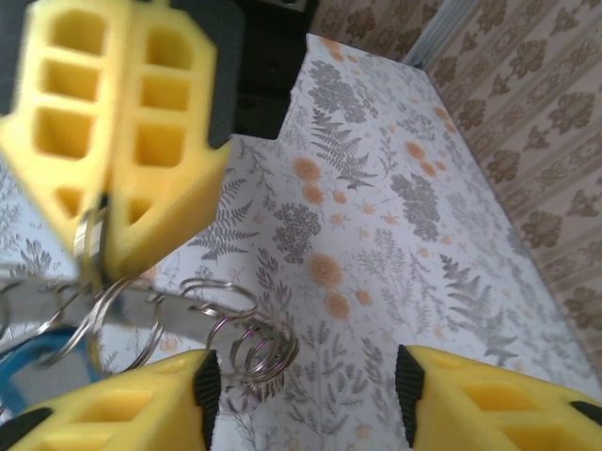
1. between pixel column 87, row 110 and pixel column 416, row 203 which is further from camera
pixel column 416, row 203
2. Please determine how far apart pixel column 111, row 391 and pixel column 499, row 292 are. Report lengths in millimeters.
548 mm
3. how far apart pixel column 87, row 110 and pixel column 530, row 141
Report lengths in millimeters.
738 mm
